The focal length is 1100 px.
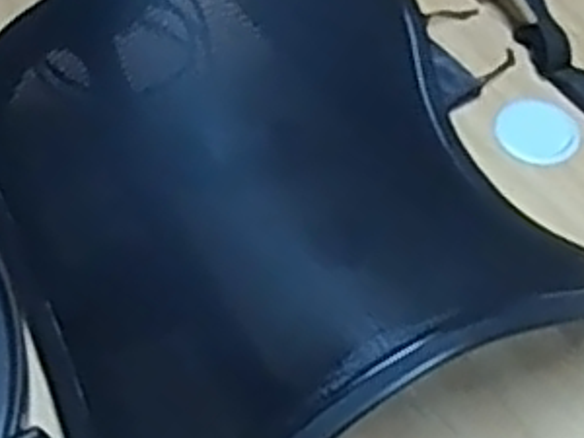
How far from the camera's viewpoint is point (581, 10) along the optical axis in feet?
3.31

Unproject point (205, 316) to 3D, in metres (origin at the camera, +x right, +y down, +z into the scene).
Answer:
(-0.061, 0.069, 0.773)

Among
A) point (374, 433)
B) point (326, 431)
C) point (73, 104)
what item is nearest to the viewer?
point (326, 431)

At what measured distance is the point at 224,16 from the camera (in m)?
0.92

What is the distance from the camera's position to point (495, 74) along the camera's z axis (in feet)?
3.15

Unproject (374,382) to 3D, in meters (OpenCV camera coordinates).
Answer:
(0.047, 0.092, 0.624)

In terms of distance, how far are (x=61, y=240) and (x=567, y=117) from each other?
0.44 m

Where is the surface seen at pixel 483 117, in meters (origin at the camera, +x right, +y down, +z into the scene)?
(0.160, -0.084, 0.929)

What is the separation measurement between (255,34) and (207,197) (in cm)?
17.4

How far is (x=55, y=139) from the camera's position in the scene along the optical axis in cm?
84.4

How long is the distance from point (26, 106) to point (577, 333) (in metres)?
0.45

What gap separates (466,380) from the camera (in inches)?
30.79

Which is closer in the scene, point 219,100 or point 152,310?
point 152,310

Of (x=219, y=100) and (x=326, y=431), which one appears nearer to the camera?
(x=326, y=431)

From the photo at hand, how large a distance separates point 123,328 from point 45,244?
0.09 metres

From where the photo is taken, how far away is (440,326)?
0.65m

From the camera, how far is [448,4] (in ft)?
3.31

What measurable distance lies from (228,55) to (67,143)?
16.8cm

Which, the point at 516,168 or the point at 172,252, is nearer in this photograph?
the point at 172,252

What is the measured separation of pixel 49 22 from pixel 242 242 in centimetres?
23.6

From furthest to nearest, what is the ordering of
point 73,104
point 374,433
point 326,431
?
point 73,104, point 374,433, point 326,431

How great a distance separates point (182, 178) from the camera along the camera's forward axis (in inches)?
32.46

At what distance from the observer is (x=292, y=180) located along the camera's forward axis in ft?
2.69
